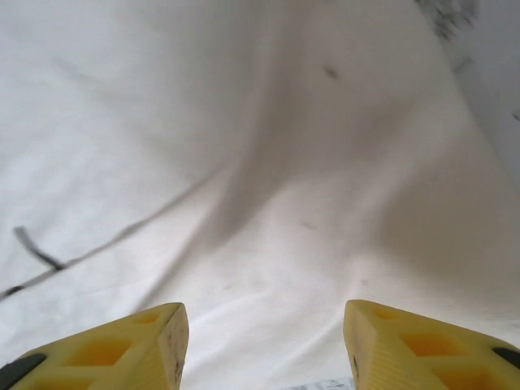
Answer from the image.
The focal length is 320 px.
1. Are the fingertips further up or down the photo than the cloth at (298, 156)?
down
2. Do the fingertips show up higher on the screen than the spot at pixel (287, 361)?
yes
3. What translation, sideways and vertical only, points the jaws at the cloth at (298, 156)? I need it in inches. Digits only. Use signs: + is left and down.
[-0.4, -1.5]
